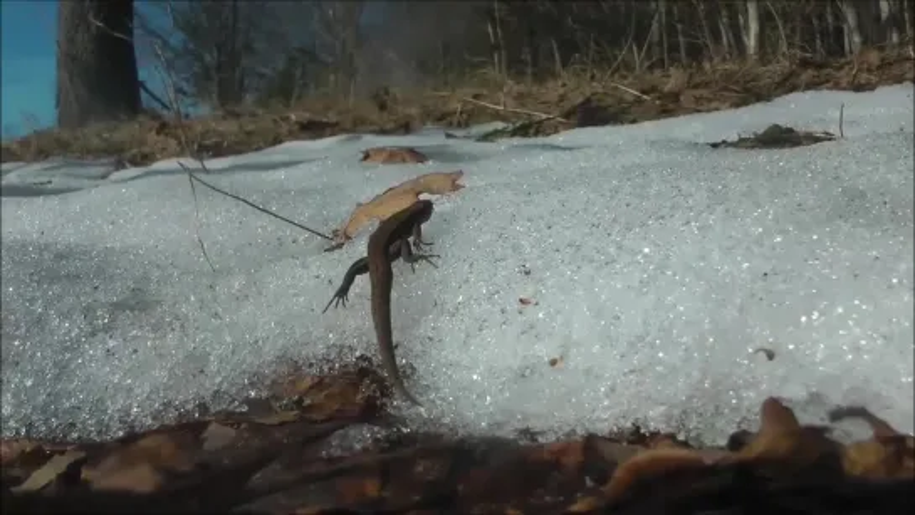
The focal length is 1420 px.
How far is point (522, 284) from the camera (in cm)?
72.7
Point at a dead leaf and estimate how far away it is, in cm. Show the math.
Position in the image: (143, 463)
Edge pixels: (86, 480), (197, 442)
Span in the image = sqrt((197 - 86)^2 + (480 - 442)^2) = 117 px
True span ≈ 5.4 cm
Distance from the camera = focal length * true span / span in the image = 1420 * 5.4 / 117 = 65.5 cm
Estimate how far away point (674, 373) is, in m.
0.658
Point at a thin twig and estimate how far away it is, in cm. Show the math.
Position in the image: (185, 145)
Edge pixels: (158, 46), (214, 272)
Span in the image = sqrt((214 - 158)^2 + (272 - 46)^2) = 233 px
True span ≈ 15.8 cm
Distance from the camera = focal length * true span / span in the image = 1420 * 15.8 / 233 = 96.3 cm
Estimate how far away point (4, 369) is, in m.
0.798
